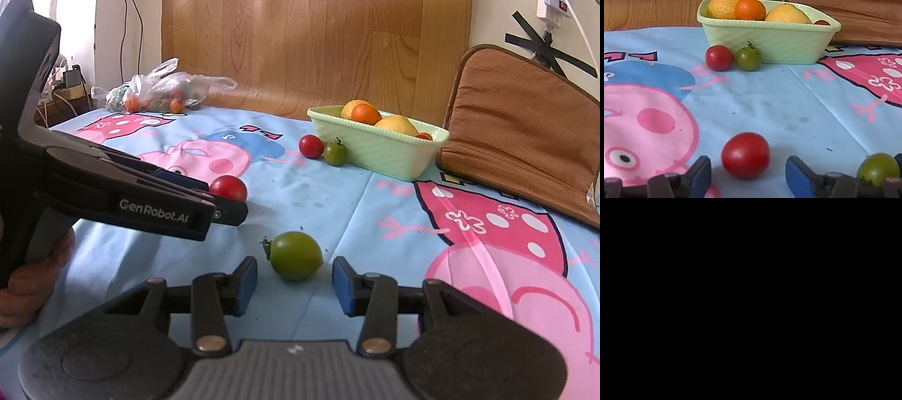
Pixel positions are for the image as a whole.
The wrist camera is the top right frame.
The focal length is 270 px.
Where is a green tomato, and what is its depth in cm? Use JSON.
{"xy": [748, 58], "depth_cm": 28.2}
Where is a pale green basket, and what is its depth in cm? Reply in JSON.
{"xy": [767, 37], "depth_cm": 28.8}
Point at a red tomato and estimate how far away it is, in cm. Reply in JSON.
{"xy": [720, 58], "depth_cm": 27.5}
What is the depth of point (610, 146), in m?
0.168
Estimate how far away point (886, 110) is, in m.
0.247
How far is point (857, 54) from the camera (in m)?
0.378
